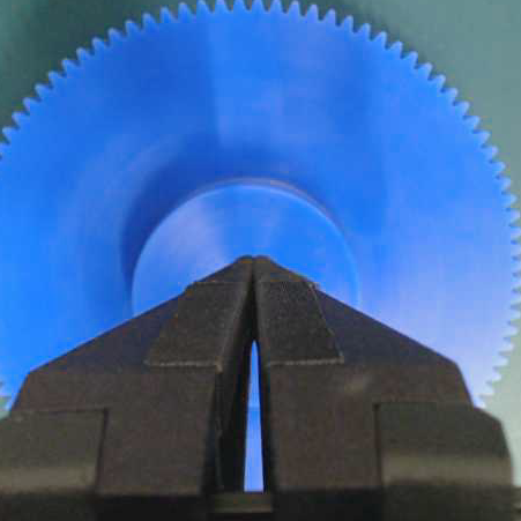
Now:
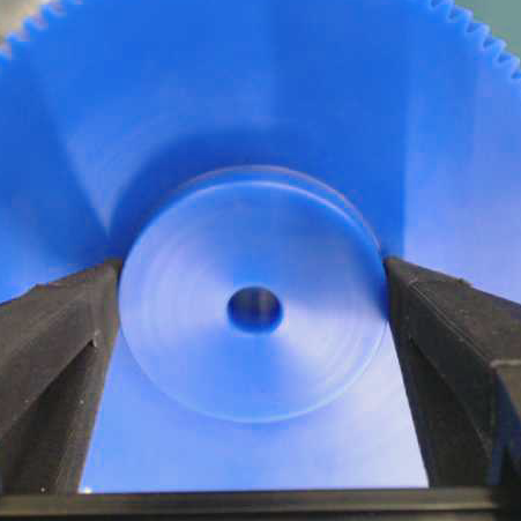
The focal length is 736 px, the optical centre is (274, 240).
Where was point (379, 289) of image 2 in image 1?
moved
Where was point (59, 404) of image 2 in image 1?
on the gripper
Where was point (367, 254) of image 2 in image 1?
moved
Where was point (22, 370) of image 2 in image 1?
on the gripper
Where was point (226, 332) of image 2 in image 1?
out of view
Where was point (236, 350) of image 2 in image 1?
out of view
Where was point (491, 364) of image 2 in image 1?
on the gripper
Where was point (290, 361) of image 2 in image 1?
out of view
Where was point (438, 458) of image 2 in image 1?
on the gripper
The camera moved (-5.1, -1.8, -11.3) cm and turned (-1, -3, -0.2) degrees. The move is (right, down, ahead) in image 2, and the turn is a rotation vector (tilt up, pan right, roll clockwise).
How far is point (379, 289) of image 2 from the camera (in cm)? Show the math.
Same point in image 1: it moved, so can't triangulate
Estimated depth ≈ 16.1 cm
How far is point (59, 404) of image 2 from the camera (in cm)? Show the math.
Same point in image 1: it moves with the camera, so can't triangulate
Estimated depth ≈ 13.5 cm
